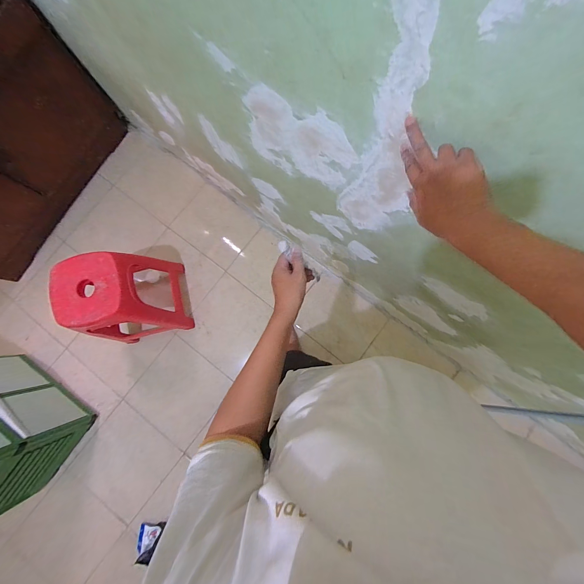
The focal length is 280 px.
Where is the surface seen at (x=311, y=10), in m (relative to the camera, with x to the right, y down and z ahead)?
(0.026, -0.377, 0.379)

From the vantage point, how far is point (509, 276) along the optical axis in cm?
32.0

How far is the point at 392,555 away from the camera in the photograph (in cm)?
17.3

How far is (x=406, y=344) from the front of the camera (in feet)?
4.65

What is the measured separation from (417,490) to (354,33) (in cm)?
50.3

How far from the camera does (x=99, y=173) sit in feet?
5.44

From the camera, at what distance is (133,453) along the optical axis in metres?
1.50

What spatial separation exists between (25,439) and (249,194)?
1.39 metres

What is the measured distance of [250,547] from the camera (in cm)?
19.8

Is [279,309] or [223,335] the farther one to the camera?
[223,335]

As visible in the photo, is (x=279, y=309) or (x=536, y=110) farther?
(x=279, y=309)

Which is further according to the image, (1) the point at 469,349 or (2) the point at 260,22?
(1) the point at 469,349

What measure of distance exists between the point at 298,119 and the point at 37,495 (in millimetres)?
2391

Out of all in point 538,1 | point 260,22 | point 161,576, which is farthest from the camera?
point 260,22

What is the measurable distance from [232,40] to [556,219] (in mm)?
613

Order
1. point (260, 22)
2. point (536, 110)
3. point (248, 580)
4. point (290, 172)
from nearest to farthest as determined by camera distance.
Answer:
1. point (248, 580)
2. point (536, 110)
3. point (260, 22)
4. point (290, 172)

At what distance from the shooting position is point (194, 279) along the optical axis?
4.660 ft

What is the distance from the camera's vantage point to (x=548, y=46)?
25.8 cm

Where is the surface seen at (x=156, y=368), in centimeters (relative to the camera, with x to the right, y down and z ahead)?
(-72.8, 41.2, 151.4)

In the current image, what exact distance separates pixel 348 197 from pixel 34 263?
6.348 feet

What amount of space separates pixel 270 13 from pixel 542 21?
36.1 cm

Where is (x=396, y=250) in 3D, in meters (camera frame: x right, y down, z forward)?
(0.289, -0.115, 0.785)

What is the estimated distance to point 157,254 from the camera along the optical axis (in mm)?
1543
